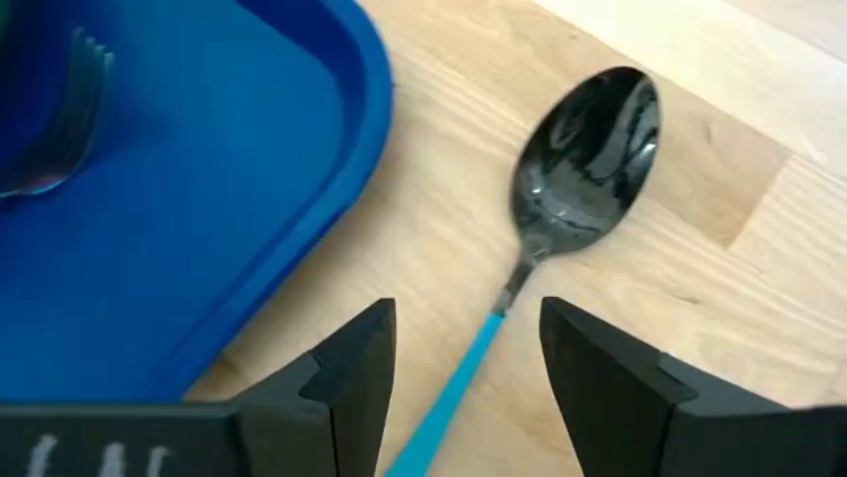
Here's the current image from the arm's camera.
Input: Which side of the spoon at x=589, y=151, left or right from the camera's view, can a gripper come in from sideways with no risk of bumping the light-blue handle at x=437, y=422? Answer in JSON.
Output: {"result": "right"}
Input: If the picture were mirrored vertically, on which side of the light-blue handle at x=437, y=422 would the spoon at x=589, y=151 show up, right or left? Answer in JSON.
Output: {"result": "right"}
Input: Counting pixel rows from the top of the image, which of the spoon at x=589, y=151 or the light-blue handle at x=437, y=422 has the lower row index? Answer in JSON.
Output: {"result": "the spoon"}
